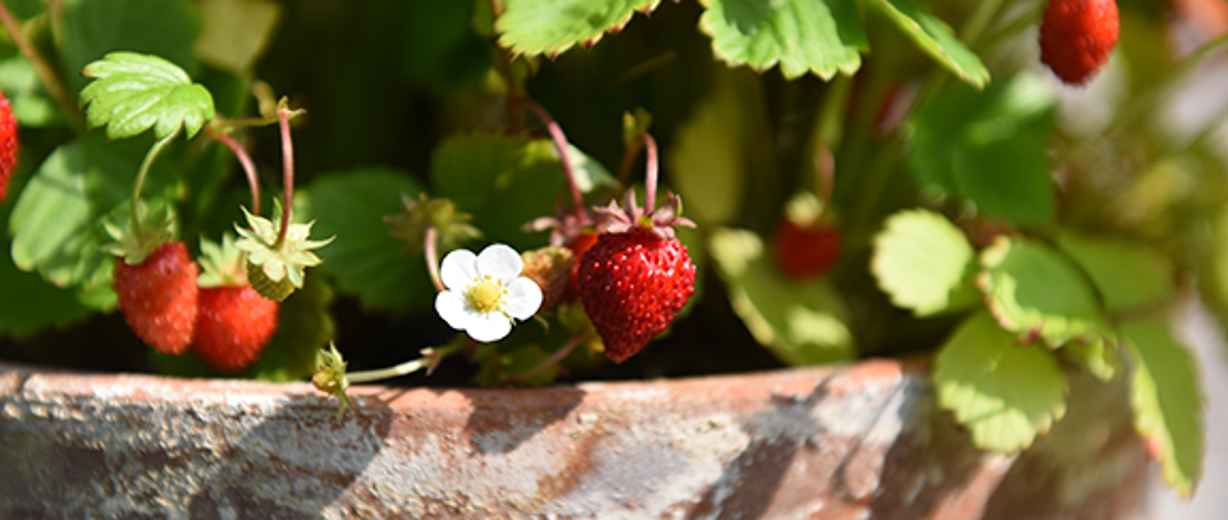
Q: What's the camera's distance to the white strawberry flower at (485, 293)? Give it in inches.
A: 6.2 in
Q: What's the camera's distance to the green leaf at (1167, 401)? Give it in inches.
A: 7.9 in
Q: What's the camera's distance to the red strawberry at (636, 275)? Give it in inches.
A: 6.1 in
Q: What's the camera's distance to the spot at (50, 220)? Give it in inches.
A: 6.9 in
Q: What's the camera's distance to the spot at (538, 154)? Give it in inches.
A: 7.5 in
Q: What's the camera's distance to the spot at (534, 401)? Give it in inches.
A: 6.5 in
